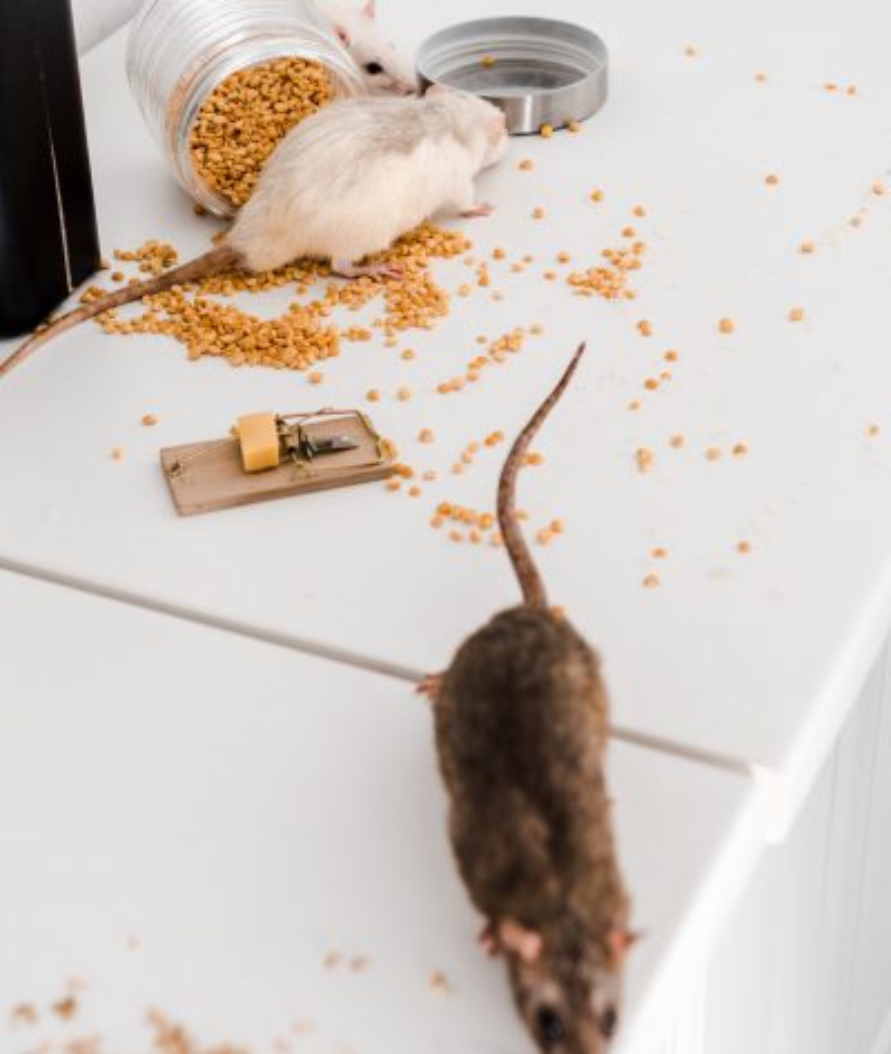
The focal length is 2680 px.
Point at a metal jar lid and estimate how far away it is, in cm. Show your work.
Location: (522, 67)
Edge pixels: (419, 52), (604, 83)
Size in the image = √((604 - 419)² + (83 - 52)²) = 188 px
Actual size ≈ 9.4 cm
Distance = focal length · actual size / size in the image = 2680 · 9.4 / 188 = 134.0 cm
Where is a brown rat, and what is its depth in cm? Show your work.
Location: (535, 801)
Edge pixels: (562, 1048), (575, 353)
Size in the image = √((575 - 562)² + (1048 - 353)²) = 695 px
Actual size ≈ 21.9 cm
Distance = focal length · actual size / size in the image = 2680 · 21.9 / 695 = 84.4 cm
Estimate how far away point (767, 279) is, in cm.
116.3
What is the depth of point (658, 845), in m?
0.886
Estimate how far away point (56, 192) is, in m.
1.123
